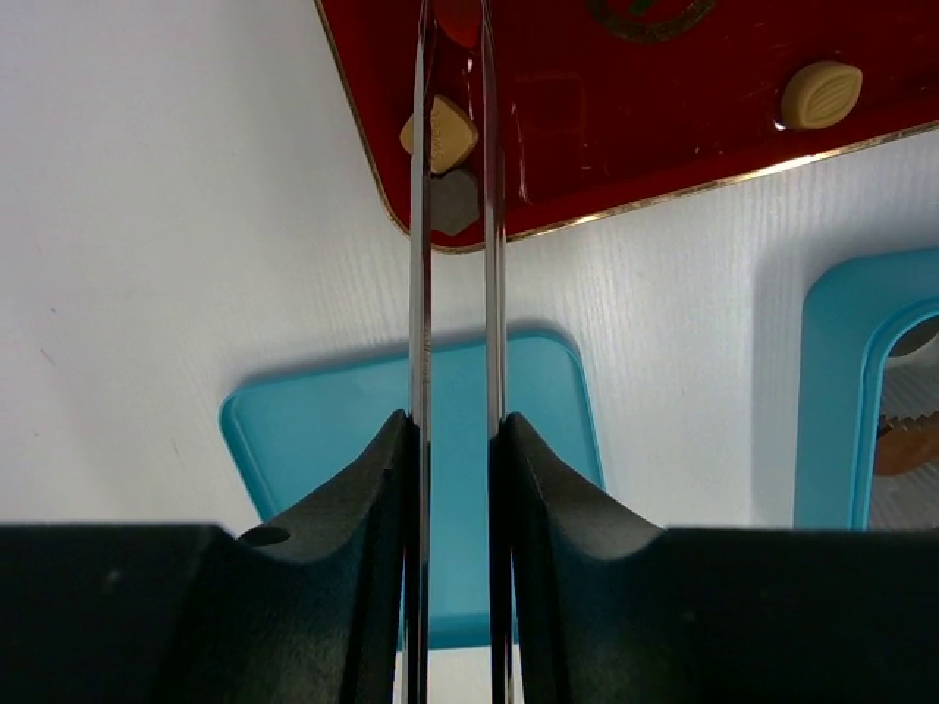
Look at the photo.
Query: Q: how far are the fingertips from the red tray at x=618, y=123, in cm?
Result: 14.5 cm
